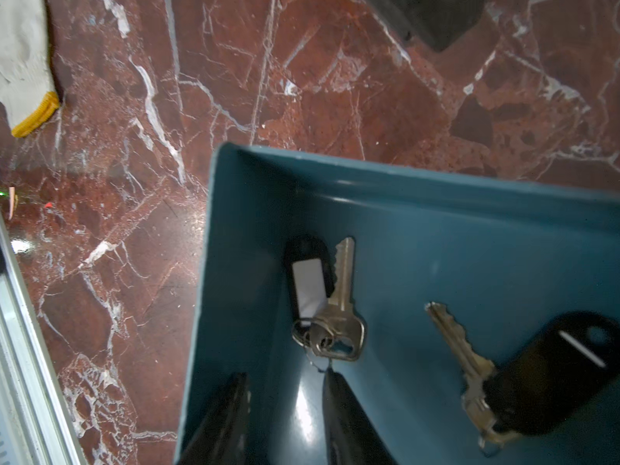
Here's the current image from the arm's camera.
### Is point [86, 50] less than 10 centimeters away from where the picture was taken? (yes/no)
no

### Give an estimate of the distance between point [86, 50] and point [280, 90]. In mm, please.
210 millimeters

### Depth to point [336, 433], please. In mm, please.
76 millimeters

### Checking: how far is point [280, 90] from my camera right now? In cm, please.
20.3 centimeters

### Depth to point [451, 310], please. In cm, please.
11.4 centimeters

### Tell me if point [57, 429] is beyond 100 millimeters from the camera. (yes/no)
yes

